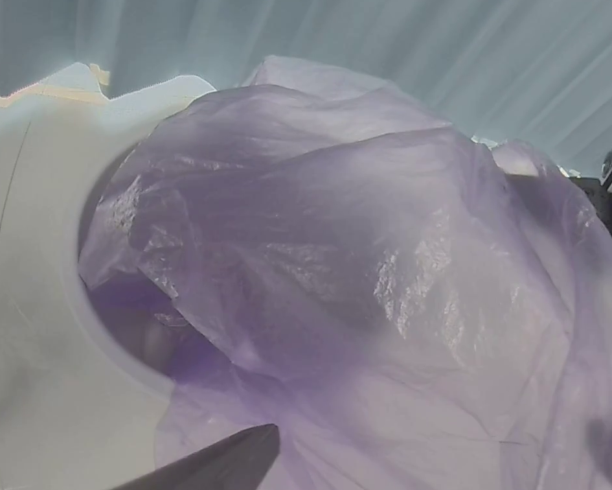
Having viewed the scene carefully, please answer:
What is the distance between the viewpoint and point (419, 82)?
2.155 ft

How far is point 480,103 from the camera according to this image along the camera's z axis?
745mm

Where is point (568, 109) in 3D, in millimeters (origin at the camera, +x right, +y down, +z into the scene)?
(761, -440, 766)

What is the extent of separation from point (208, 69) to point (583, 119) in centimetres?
109.4

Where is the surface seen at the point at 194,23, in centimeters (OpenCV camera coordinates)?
(-21.2, -36.8, 53.1)

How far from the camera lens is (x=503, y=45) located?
0.606m

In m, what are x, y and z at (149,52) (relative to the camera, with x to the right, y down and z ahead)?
(-0.273, -0.305, 0.517)

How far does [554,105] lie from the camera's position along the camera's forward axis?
29.70 inches

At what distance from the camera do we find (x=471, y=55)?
579mm

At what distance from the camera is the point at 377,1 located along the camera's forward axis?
50.3cm

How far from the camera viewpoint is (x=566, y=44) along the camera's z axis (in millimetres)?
578

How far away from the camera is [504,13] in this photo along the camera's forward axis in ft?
1.632

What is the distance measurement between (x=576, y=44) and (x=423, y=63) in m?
0.425

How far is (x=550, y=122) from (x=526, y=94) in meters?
0.192

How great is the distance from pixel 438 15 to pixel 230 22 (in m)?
0.377

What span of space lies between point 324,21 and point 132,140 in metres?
0.384

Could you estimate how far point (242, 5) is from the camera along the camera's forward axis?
48.8 centimetres
